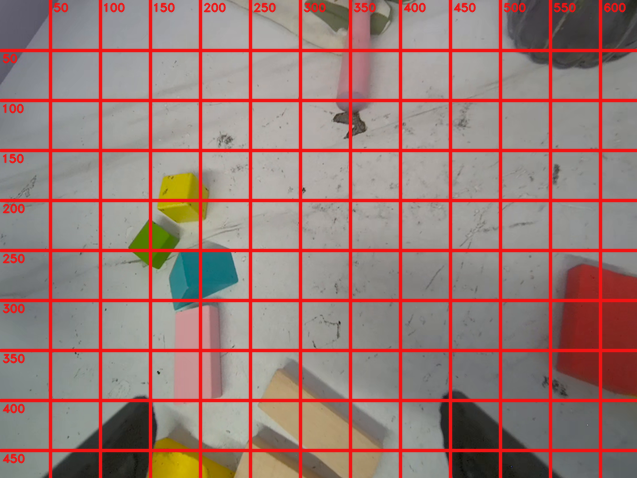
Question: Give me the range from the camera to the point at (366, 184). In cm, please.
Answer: 24.9

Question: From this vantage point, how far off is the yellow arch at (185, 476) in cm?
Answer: 18.7

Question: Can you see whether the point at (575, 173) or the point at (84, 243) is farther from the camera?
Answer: point at (84, 243)

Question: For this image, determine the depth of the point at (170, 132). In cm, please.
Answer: 30.7

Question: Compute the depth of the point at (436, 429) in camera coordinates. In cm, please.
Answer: 18.8

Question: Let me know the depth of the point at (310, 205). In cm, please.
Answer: 25.1

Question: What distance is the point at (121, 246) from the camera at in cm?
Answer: 27.0

